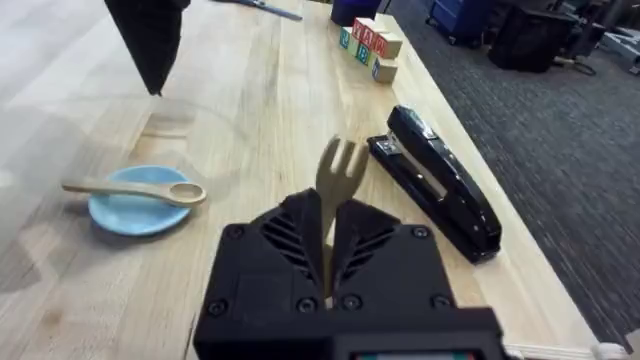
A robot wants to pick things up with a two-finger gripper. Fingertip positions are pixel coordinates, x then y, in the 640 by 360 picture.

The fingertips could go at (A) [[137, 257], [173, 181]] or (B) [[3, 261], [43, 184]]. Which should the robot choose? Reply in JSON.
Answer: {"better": "A", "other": "misses"}

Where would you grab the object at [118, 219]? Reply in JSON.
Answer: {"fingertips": [[94, 238], [211, 201]]}

